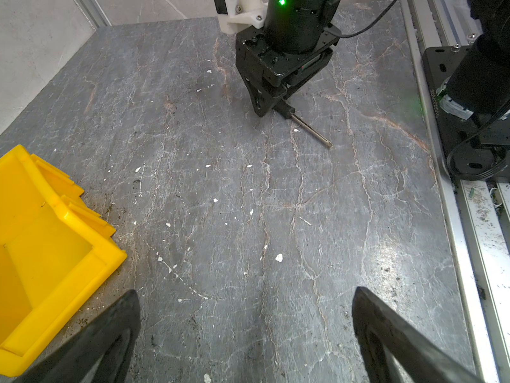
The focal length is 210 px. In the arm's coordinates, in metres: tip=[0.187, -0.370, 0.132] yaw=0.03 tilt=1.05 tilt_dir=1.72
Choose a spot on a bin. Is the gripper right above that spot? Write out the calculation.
Bin: pixel (39, 265)
Going straight down, the gripper lands at: (272, 321)
Offset right in the image ≈ -0.281 m
Offset up in the image ≈ 0.060 m
Image right, in the arm's axes = (cos(yaw), sin(yaw)) = (cos(0.03), sin(0.03)) = (1.000, 0.030)
Image up, in the arm's axes = (-sin(yaw), cos(yaw)) = (-0.030, 1.000)
Move = offset right * image right + offset up * image up = -0.281 * (1.000, 0.030) + 0.060 * (-0.030, 1.000) = (-0.283, 0.052) m
New position = tip + move = (0.187, -0.370) + (-0.283, 0.052) = (-0.096, -0.318) m
Distance to move = sqrt((-0.283)^2 + 0.052^2) = 0.288 m
Lined up (within 0.02 m)? 0.288 >= 0.02, so no
